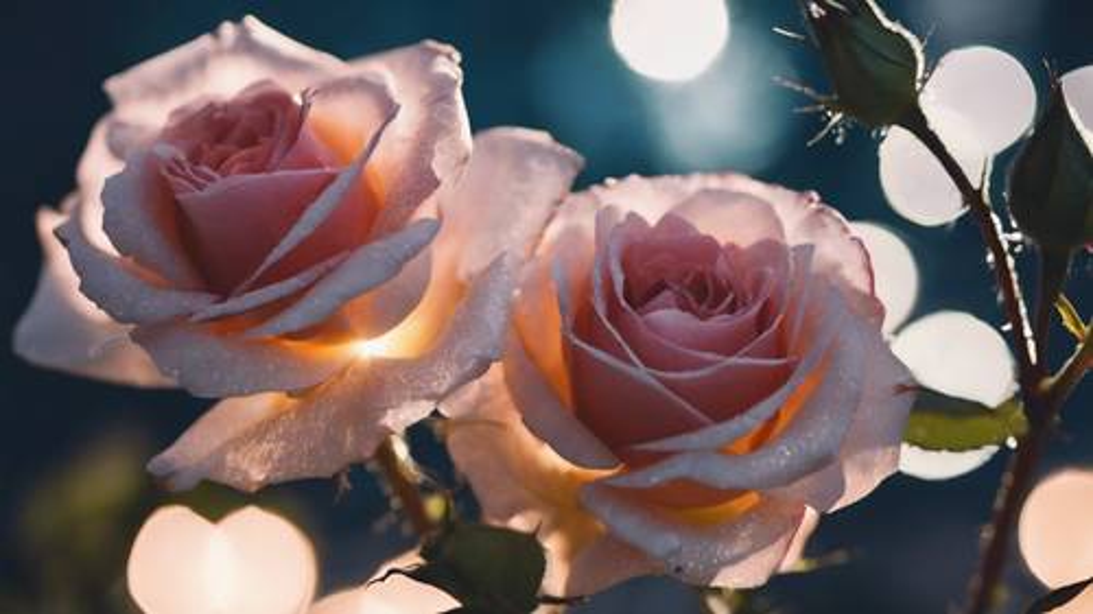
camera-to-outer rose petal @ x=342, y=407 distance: 14 inches
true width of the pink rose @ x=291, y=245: 4 inches
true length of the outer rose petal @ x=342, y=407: 2 inches
